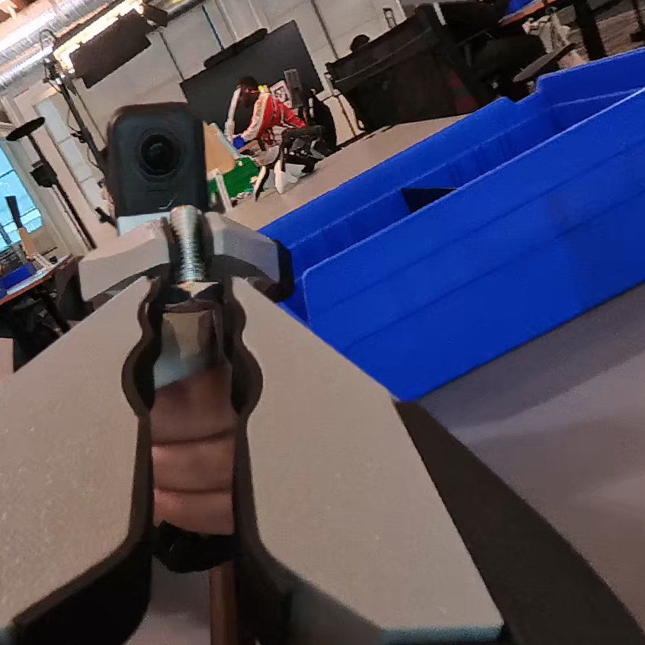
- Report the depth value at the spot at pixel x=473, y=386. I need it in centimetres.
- Depth: 36.6 cm.
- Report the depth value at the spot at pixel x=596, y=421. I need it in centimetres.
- Depth: 30.0 cm.
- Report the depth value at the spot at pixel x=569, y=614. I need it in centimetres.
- Depth: 7.1 cm.
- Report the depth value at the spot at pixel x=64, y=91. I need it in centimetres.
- Depth: 158.7 cm.
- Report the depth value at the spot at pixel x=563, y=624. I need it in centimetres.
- Depth: 7.0 cm.
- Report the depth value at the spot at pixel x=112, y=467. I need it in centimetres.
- Depth: 7.8 cm.
